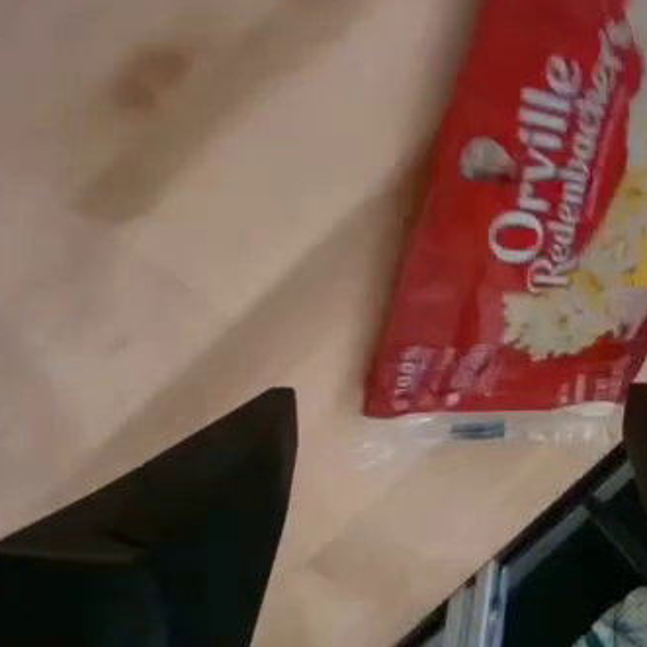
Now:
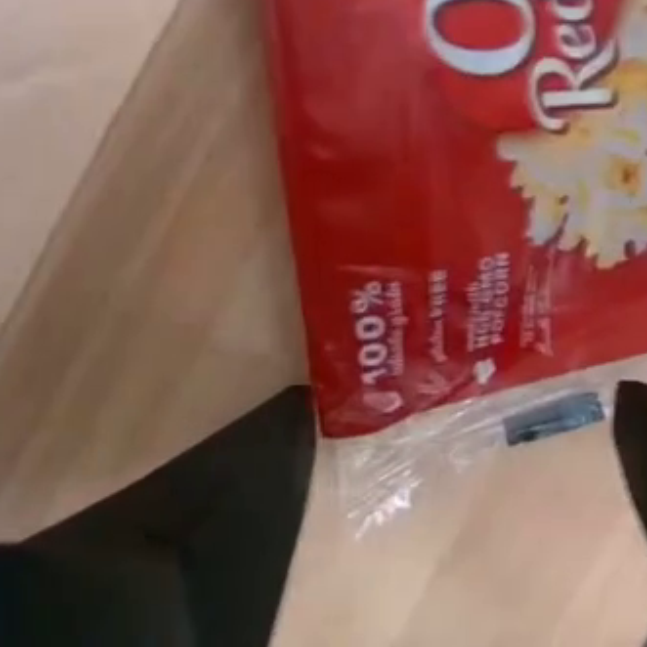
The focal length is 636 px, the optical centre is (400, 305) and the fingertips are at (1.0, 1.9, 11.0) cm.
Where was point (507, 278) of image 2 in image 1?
[483, 357]
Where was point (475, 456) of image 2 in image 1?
[430, 440]
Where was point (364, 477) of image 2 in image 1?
[374, 438]
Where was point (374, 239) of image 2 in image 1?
[426, 326]
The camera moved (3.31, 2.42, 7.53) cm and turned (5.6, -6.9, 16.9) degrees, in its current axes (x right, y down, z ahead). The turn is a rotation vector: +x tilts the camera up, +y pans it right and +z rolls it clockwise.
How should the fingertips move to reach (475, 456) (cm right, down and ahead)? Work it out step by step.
In image 1: (430, 440)
Lens distortion: small
With the camera's turn undone = (430, 440) rotated by (-5.6, 6.9, -16.9) degrees = (558, 482)
Parallax in x = 558 - 475 = 83 px
Pixels from centre = 558 - 400 = 158 px
Depth = (focal length * move right - pixels from centre * move ahead) / parallax = (636 * 3.31 - 158 * 7.53) / 83 = (2105.16 - 1189.74) / 83 = 915.42 / 83 = 11.0 cm
Right of the camera = (x - centre x) * depth / focal length = (475 - 400) * 11.0 / 636 = 1.3 cm
Down from the camera = (y - centre y) * depth / focal length = (456 - 305) * 11.0 / 636 = 2.6 cm
Offset = (right, down, depth) - fingertips = (1.3, 2.6, 11.0) - (1.0, 1.9, 11.0) = (0.3, 0.7, 0.0) cm
Is that point where the fingertips would close? yes
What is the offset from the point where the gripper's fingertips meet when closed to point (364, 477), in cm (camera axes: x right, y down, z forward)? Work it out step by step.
In image 1: (374, 438)
Lens distortion: small
With the camera's turn undone = (374, 438) rotated by (-5.6, 6.9, -16.9) degrees = (500, 495)
Parallax in x = 500 - 364 = 136 px
Pixels from centre = 500 - 400 = 100 px
Depth = (focal length * move right - pixels from centre * move ahead) / parallax = (636 * 3.31 - 100 * 7.53) / 136 = (2105.16 - 753) / 136 = 1352.16 / 136 = 9.9 cm
Right of the camera = (x - centre x) * depth / focal length = (364 - 400) * 9.9 / 636 = -0.6 cm
Down from the camera = (y - centre y) * depth / focal length = (477 - 305) * 9.9 / 636 = 2.7 cm
Offset = (right, down, depth) - fingertips = (-0.6, 2.7, 9.9) - (1.0, 1.9, 11.0) = (-1.6, 0.8, -1.1) cm
Is that point where the fingertips would close? yes
